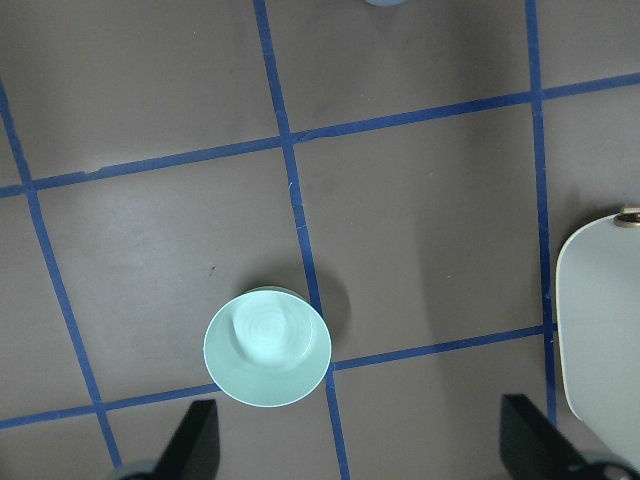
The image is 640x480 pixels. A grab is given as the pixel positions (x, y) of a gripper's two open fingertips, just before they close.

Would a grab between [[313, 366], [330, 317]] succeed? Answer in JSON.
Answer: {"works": false, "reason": "too_narrow"}

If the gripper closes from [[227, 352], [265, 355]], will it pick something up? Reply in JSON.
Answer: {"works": false, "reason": "too_narrow"}

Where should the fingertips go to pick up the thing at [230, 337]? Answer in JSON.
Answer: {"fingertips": [[199, 330], [237, 335]]}

